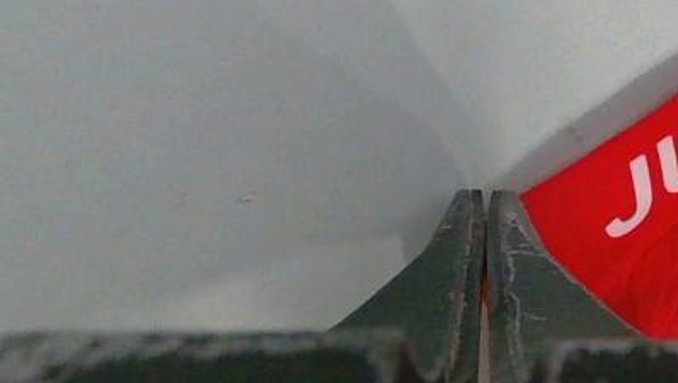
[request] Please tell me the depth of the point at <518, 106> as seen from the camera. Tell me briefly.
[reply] 15.1cm, roughly.
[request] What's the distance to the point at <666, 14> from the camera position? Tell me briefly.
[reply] Maybe 16.0cm.
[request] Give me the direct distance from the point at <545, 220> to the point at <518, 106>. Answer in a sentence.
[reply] I'd say 2.8cm.
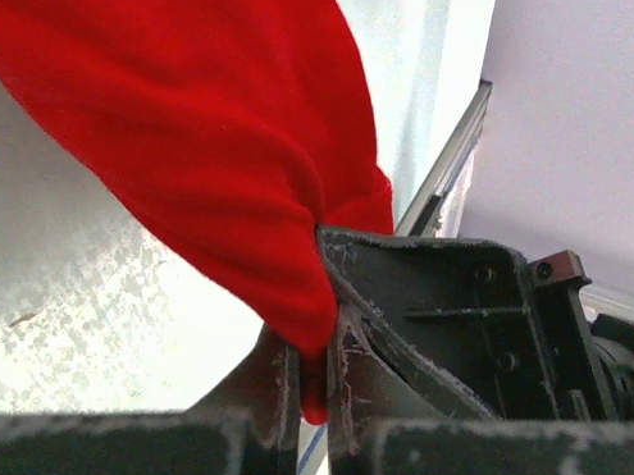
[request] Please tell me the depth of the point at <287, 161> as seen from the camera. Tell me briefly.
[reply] 11.0cm, roughly.
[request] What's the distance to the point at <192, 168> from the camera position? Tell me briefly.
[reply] Maybe 9.9cm.
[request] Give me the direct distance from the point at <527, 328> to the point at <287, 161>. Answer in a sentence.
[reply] I'd say 10.9cm.
